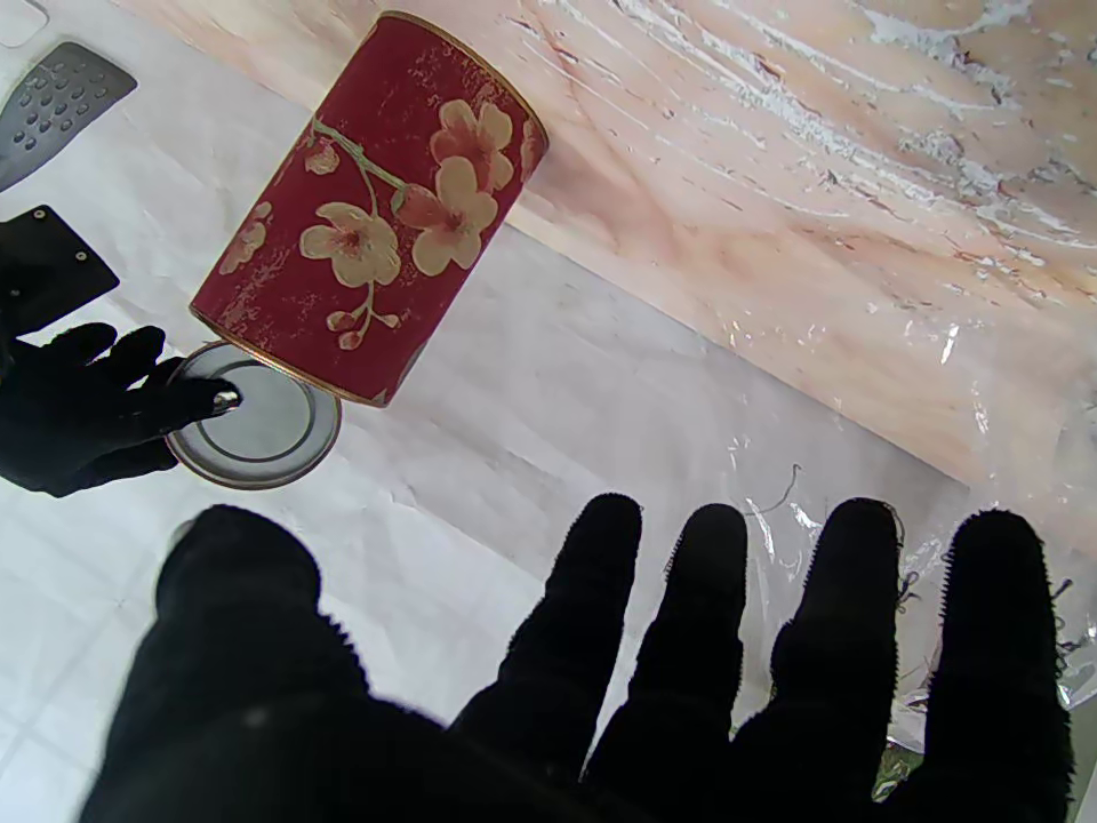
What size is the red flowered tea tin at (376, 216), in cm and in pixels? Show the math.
Real size: about 16.9 cm
Endpoints: (280, 368), (479, 57)
Size in pixels = sqrt((479 - 280)^2 + (368 - 57)^2) = 369 px
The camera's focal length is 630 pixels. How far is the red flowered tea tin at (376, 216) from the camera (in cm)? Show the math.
Distance = focal length * real size / size in pixels = 630 * 16.9 / 369 = 28.9 cm
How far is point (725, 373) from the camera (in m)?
0.550
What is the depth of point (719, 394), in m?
0.546
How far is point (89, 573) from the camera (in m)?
0.481
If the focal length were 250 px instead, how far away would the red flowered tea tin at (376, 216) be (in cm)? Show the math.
Distance = focal length * real size / size in pixels = 250 * 16.9 / 369 = 11.4 cm
